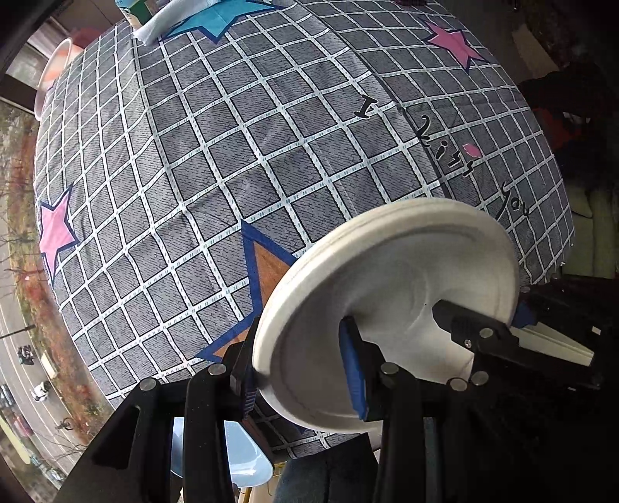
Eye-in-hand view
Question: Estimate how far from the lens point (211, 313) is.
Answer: It's roughly 9.3 in from the lens.

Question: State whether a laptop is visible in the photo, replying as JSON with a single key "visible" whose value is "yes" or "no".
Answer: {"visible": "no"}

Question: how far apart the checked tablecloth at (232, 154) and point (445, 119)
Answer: I'd say 10.4 in.

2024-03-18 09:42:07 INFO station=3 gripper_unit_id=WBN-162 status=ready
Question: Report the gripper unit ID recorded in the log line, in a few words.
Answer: WBN-162

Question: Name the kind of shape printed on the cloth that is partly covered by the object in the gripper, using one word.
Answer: Star

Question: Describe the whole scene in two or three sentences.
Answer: A black gripper is holding a round white bowl over a surface covered with a dark grey checked cloth printed with colourful stars and some lettering. A pale cloth lies near the top edge, and a light blue object is partly visible below. On the left, there is an outdoor view with a road and reddish plants.

